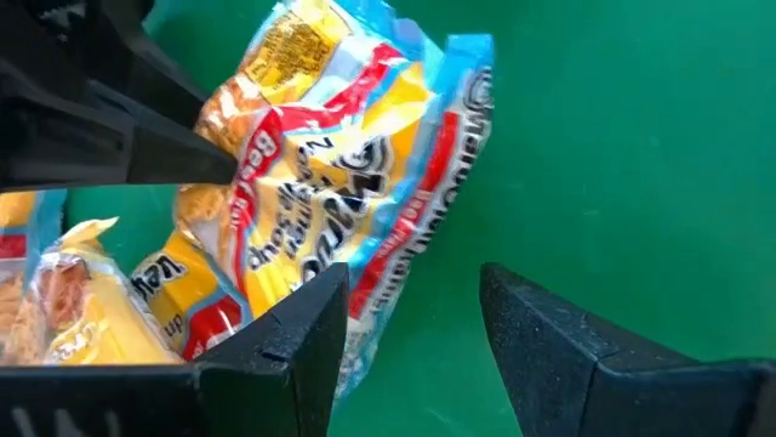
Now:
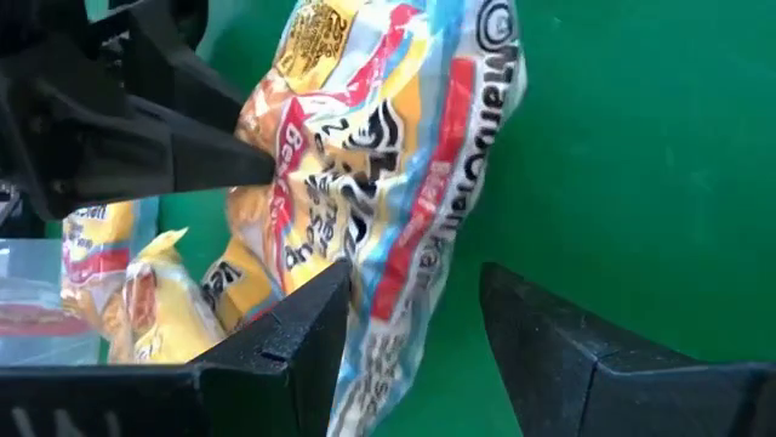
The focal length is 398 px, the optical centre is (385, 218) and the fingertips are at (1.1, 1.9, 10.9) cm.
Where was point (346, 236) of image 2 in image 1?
[321, 242]
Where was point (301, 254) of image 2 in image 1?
[264, 254]
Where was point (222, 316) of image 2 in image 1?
[157, 311]
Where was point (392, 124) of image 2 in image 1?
[384, 154]
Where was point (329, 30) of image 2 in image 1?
[309, 50]
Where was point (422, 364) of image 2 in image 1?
[376, 357]
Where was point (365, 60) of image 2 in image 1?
[345, 85]
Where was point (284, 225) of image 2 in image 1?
[247, 226]
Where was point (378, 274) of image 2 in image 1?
[356, 279]
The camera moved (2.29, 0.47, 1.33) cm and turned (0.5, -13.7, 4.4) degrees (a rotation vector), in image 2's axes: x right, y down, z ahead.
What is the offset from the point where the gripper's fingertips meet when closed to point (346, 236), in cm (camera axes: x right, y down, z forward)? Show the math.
In image 1: (321, 242)
Lens distortion: small
With the camera's turn undone = (321, 242) rotated by (-0.5, 13.7, -4.4) degrees = (419, 246)
Parallax in x = 419 - 346 = 73 px
Pixels from centre = 419 - 385 = 34 px
Depth = (focal length × move right - pixels from centre × move ahead) / parallax = (398 × 2.29 - 34 × 1.33) / 73 = (911.42 - 45.22) / 73 = 866.2 / 73 = 11.9 cm
Right of the camera = (x - centre x) × depth / focal length = (346 - 385) × 11.9 / 398 = -1.2 cm
Down from the camera = (y - centre y) × depth / focal length = (236 - 218) × 11.9 / 398 = 0.5 cm
From the fingertips = (right, down, depth) - fingertips = (-1.2, 0.5, 11.9) - (1.1, 1.9, 10.9) = (-2.3, -1.4, 1.0) cm
Between the fingers? maybe
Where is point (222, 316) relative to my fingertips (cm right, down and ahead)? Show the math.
In image 1: (157, 311)
Lens distortion: small
With the camera's turn undone = (157, 311) rotated by (-0.5, 13.7, -4.4) degrees = (277, 318)
Parallax in x = 277 - 222 = 55 px
Pixels from centre = 277 - 385 = -108 px
Depth = (focal length × move right - pixels from centre × move ahead) / parallax = (398 × 2.29 - (-108) × 1.33) / 55 = (911.42 - (-143.64)) / 55 = 1055.06 / 55 = 19.2 cm
Right of the camera = (x - centre x) × depth / focal length = (222 - 385) × 19.2 / 398 = -7.9 cm
Down from the camera = (y - centre y) × depth / focal length = (316 - 218) × 19.2 / 398 = 4.7 cm
From the fingertips = (right, down, depth) - fingertips = (-7.9, 4.7, 19.2) - (1.1, 1.9, 10.9) = (-9.0, 2.8, 8.3) cm
Between the fingers? no
